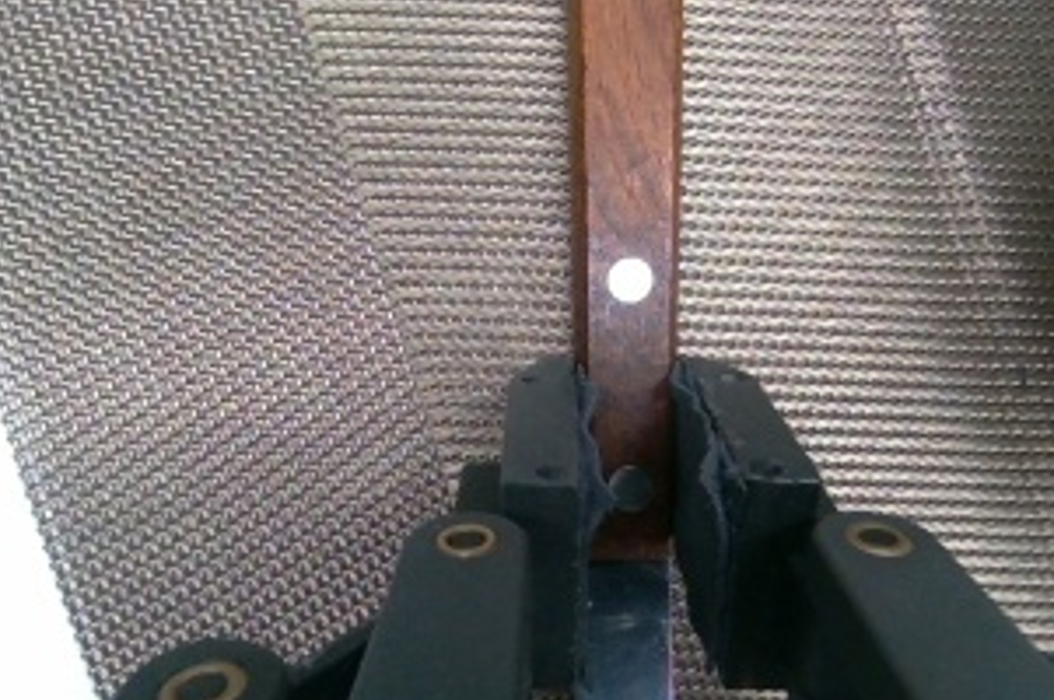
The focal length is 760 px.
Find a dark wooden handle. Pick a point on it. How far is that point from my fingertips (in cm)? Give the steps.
Where the fingertips would meet: pixel (614, 463), depth ≈ 11.4 cm
Dark wooden handle: pixel (646, 229), depth ≈ 9.3 cm
Ahead = object depth − fingertip depth = 9.3 − 11.4 = -2.1 cm
Right of the fingertips ≈ 0.2 cm
Down from the fingertips ≈ -3.0 cm
Total distance = √(ahead² + right² + down²) = √((-2.1)² + 0.2² + (-3.0)²) = 3.7 cm
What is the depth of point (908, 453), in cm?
11.4
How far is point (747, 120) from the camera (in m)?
0.114
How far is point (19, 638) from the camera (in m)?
0.110
